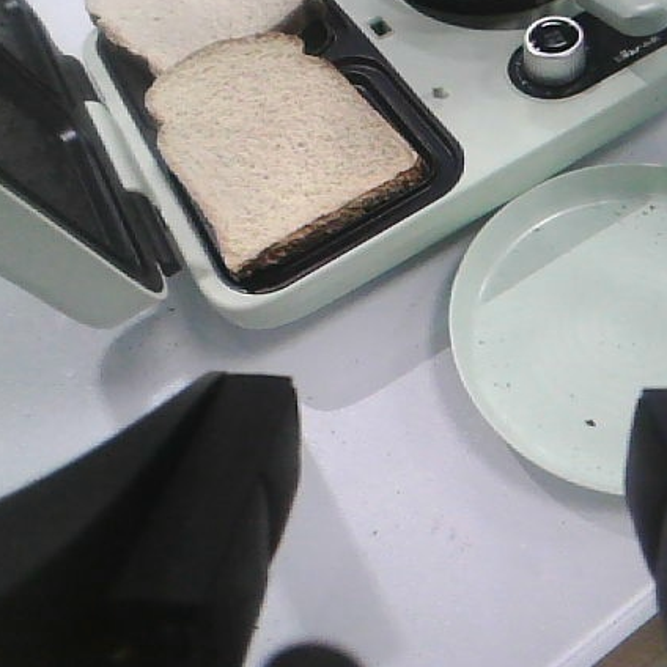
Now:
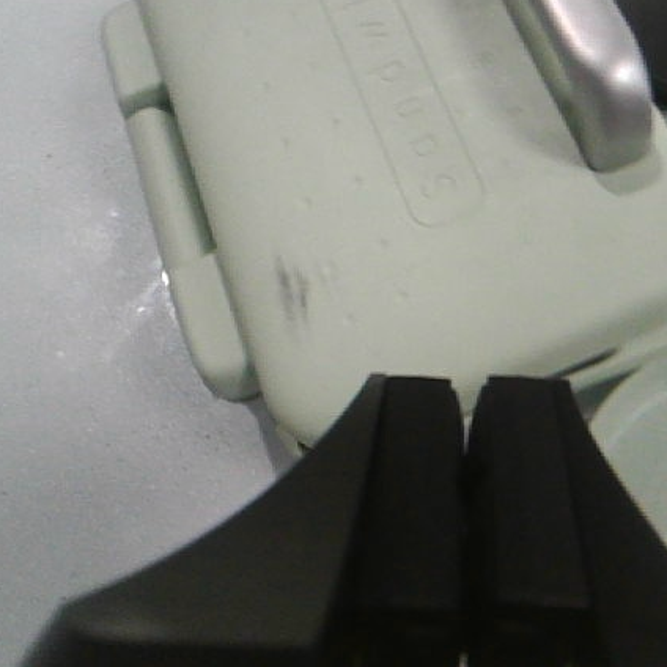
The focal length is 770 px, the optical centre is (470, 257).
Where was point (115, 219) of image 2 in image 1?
hidden
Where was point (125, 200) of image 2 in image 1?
hidden
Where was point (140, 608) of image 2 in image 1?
on the gripper
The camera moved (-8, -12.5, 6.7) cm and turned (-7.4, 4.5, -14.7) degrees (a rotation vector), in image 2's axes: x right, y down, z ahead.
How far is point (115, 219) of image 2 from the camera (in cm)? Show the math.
Match in image 1: hidden, so can't triangulate
Depth ≈ 37.8 cm
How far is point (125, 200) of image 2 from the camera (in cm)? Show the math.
Match in image 1: hidden, so can't triangulate
Depth ≈ 38.3 cm
